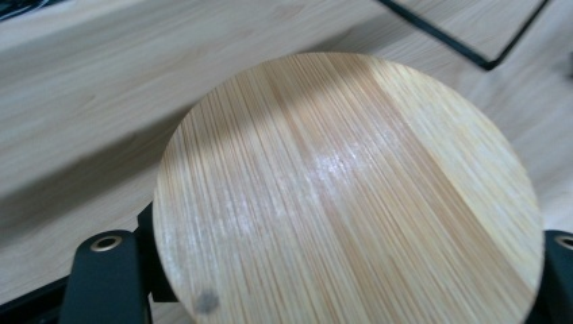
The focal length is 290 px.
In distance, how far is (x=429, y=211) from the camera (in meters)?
0.063

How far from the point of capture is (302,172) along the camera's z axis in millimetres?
69

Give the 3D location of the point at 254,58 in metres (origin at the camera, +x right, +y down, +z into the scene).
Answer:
(-0.035, -0.119, 0.337)

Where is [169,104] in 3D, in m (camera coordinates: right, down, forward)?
(-0.119, -0.059, 0.301)

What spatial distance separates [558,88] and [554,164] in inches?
4.03

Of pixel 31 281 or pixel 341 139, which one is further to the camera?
pixel 31 281

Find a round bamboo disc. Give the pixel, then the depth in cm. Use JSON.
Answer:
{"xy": [352, 196], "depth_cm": 6.5}

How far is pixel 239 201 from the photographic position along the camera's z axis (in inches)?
2.58

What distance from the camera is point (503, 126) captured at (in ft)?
0.917

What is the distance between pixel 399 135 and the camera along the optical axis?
7.2 centimetres

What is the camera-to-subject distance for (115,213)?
0.239m

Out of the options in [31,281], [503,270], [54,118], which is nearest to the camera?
[503,270]

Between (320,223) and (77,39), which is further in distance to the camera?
(77,39)

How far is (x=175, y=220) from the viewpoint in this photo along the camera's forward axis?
0.064 meters

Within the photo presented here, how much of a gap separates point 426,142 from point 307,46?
0.305 m

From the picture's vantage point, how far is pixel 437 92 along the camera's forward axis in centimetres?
7.8

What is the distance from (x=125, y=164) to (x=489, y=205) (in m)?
0.277

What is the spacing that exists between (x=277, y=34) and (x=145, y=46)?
0.160 m
